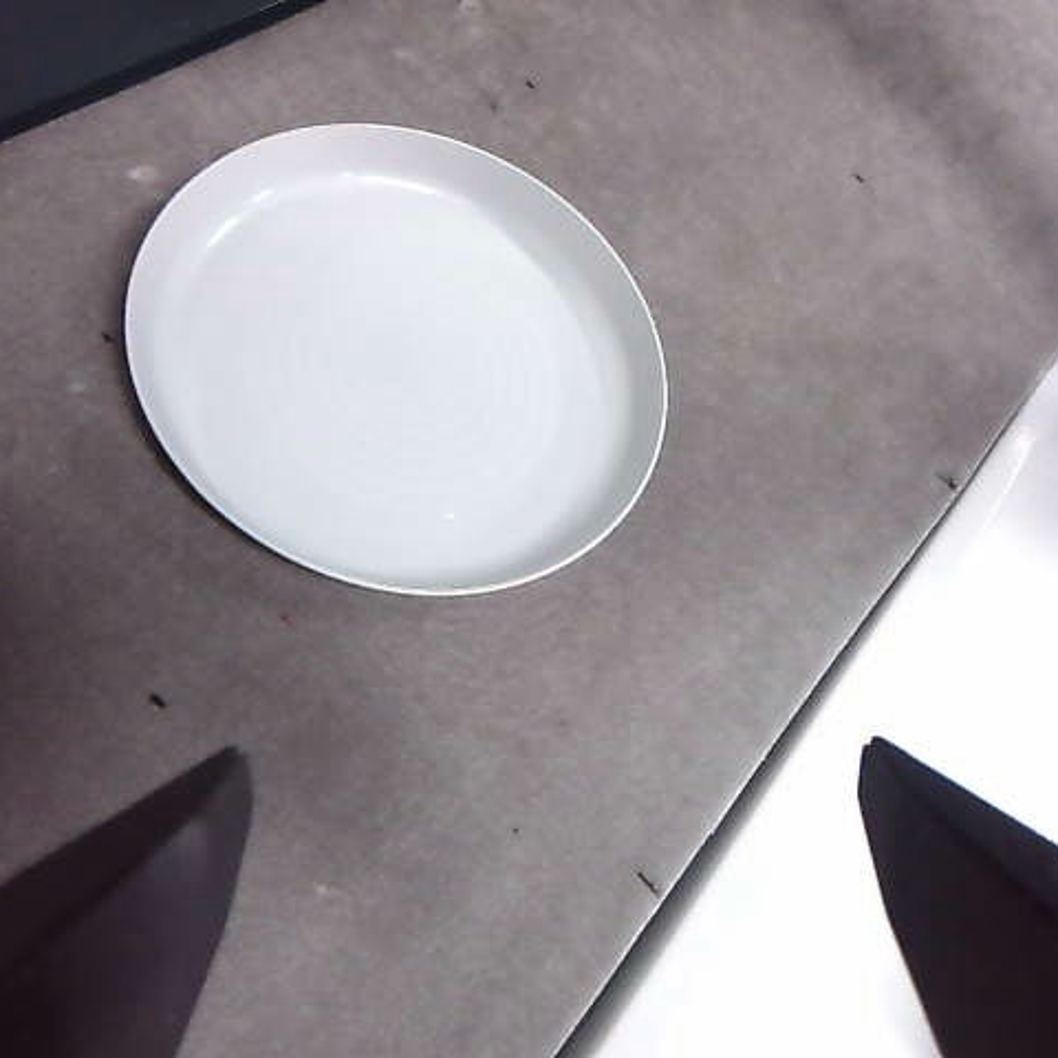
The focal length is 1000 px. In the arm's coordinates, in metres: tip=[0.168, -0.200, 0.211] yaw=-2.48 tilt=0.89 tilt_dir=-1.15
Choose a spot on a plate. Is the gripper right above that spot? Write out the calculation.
Plate: pixel (397, 351)
Spot straight below the gripper: (376, 946)
Gap right in the picture ≈ -0.012 m, after correcting for the viewing angle (in raw pixels, the point is right of the landing spot)
Gap up in the picture ≈ 0.196 m
Picture right, in the arm's axes = (cos(yaw), sin(yaw)) = (cos(-2.48), sin(-2.48)) = (-0.789, -0.614)
Picture up, in the arm's axes = (-sin(yaw), cos(yaw)) = (0.614, -0.789)
Move = gap right × picture right + gap up × picture up = -0.012 × (-0.789, -0.614) + 0.196 × (0.614, -0.789) = (0.130, -0.147) m
Goal = tip + move = (0.168, -0.200) + (0.130, -0.147) = (0.298, -0.347) m
Length of the move = √(0.130² + (-0.147)²) = 0.196 m
Lined up (within 0.02 m)? 0.196 ≥ 0.02, so no
